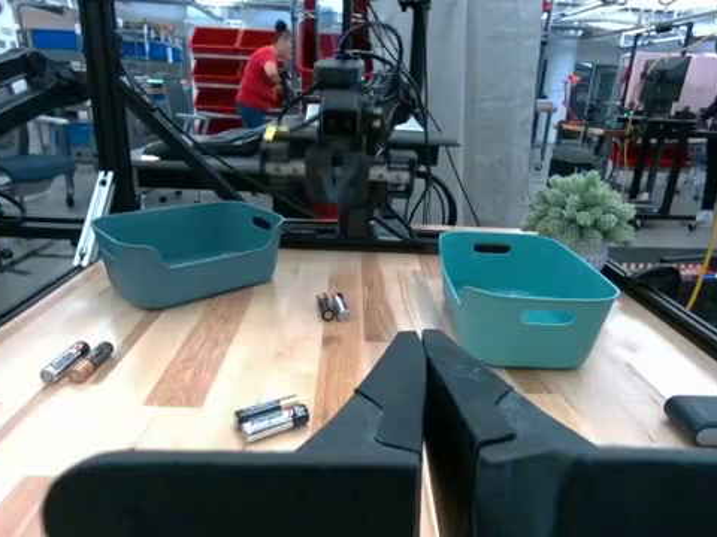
Query: Estimate depth: the point at (535, 91).
A) 2.31 m B) 1.43 m C) 6.07 m D) 3.75 m
Result: A
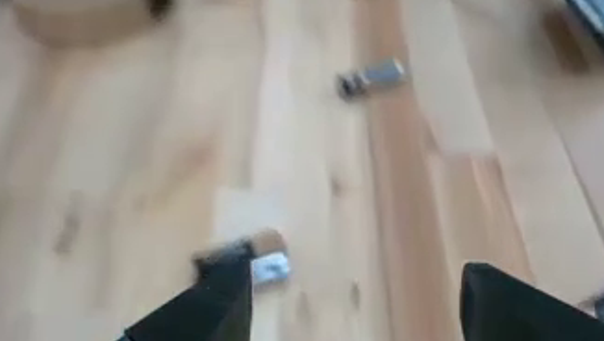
Query: Estimate depth: the point at (273, 191).
A) 0.23 m B) 0.36 m
Result: B
